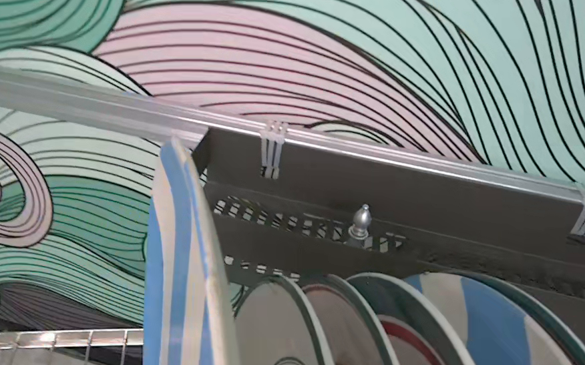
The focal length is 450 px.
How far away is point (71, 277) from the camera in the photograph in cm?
61.4

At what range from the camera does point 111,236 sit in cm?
56.6

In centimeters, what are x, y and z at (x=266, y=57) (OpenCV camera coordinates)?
(-2.6, -10.4, 42.8)

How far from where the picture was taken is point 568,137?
0.42 m

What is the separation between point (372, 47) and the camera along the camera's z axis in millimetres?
410

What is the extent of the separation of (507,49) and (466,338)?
26.8cm

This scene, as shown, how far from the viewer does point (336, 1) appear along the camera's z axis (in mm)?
399

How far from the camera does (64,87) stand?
0.45 metres

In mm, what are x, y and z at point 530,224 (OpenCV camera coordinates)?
(204, 38, 417)

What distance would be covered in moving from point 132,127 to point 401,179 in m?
0.26

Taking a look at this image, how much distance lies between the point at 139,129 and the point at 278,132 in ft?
0.45

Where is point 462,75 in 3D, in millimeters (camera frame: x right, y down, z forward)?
(138, -80, 409)

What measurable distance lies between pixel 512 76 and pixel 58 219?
1.735 feet

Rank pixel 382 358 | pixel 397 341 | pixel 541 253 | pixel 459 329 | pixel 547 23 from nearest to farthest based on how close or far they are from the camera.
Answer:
pixel 382 358 → pixel 397 341 → pixel 459 329 → pixel 547 23 → pixel 541 253

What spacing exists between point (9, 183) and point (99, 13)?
26.4cm

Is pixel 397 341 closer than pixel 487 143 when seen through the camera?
Yes

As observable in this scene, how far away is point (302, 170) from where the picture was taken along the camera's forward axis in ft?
1.41

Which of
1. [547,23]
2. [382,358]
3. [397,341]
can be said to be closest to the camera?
[382,358]

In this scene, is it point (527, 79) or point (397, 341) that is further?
point (527, 79)

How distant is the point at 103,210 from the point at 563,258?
1.618ft

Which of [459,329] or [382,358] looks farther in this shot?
[459,329]

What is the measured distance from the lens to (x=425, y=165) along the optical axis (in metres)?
0.42

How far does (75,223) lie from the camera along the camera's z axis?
565 millimetres
